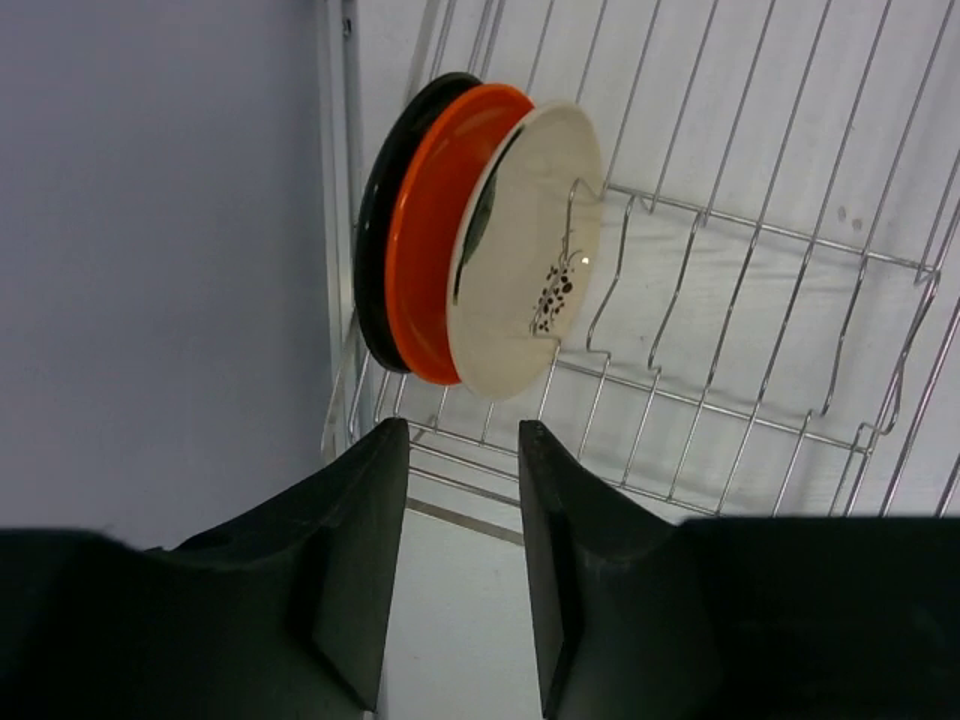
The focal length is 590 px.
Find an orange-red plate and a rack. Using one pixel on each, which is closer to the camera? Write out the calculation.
Orange-red plate: pixel (458, 146), depth ~ 24.7 cm
Rack: pixel (765, 329), depth ~ 35.7 cm
Depths: 24.7 < 35.7
Closer: orange-red plate
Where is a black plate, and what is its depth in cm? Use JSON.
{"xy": [381, 191], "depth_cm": 22.5}
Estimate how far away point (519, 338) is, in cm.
31.4
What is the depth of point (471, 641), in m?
0.405
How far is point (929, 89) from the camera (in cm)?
33.4
